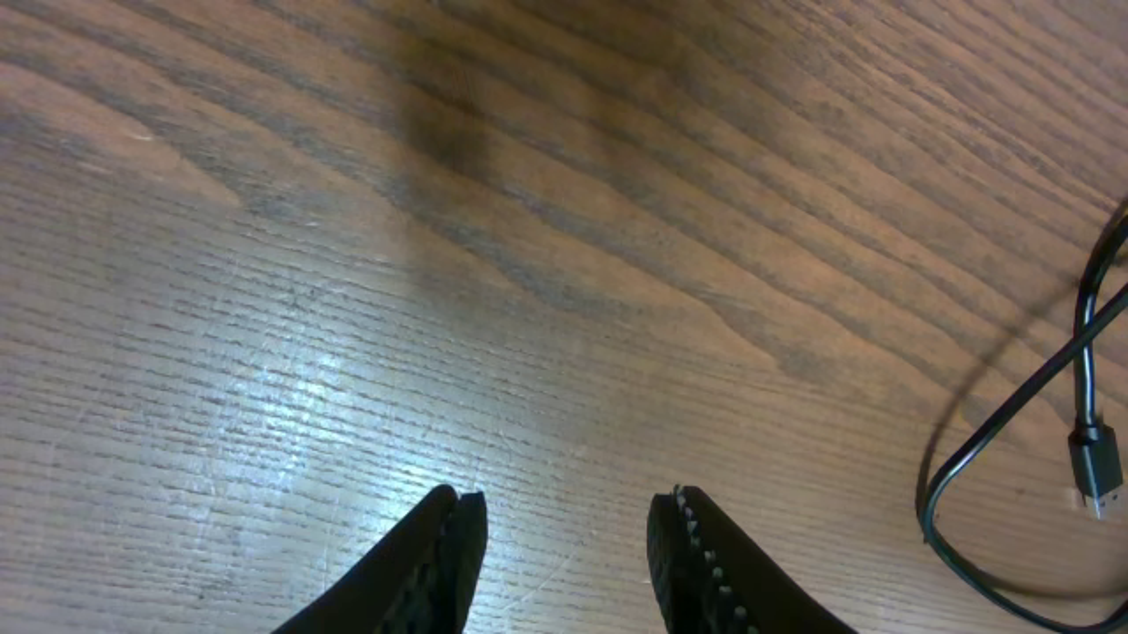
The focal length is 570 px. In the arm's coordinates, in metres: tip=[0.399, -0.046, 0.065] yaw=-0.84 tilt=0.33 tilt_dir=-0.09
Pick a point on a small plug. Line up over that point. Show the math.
Small plug: at (1095, 455)
Where the gripper would land: (502, 374)
Error right in the picture ≈ 0.231 m
Error up in the picture ≈ -0.048 m
Picture right, in the arm's axes = (cos(yaw), sin(yaw)) = (cos(-0.84), sin(-0.84)) = (0.667, -0.745)
Picture up, in the arm's axes = (-sin(yaw), cos(yaw)) = (0.745, 0.667)
Move = error right × picture right + error up × picture up = 0.231 × (0.667, -0.745) + (-0.048) × (0.745, 0.667) = (0.118, -0.204) m
Goal = tip + move = (0.399, -0.046) + (0.118, -0.204) = (0.517, -0.250) m
Length of the move = √(0.118² + (-0.204)²) = 0.236 m
Lined up already (within 0.02 m)? 0.236 ≥ 0.02, so no
